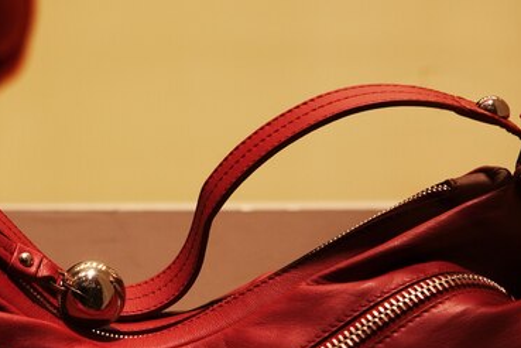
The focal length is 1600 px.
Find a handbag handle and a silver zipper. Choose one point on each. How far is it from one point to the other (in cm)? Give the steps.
Handbag handle: pixel (205, 210), depth ≈ 71.0 cm
Silver zipper: pixel (309, 253), depth ≈ 69.5 cm
Offset in the image plane ≈ 4.9 cm
Depth offset = 71.0 - 69.5 = 1.5 cm
Distance = √(offset in the image plane² + depth offset²) = √(4.9² + 1.5²) = 5.1 cm
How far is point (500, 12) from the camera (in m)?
0.90
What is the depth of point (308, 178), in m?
0.92
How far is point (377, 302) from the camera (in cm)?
66.1
